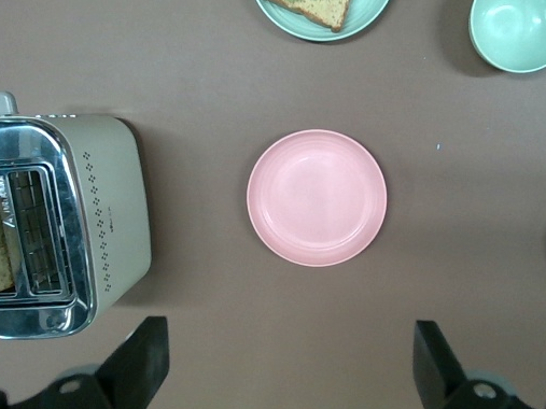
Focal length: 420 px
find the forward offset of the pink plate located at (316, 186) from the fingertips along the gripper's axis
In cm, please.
44.8 centimeters
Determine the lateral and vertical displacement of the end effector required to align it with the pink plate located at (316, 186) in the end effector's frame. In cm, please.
0.7 centimeters to the right, then 2.1 centimeters up
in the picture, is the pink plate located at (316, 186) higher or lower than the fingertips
higher
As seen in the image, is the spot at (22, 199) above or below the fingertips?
above
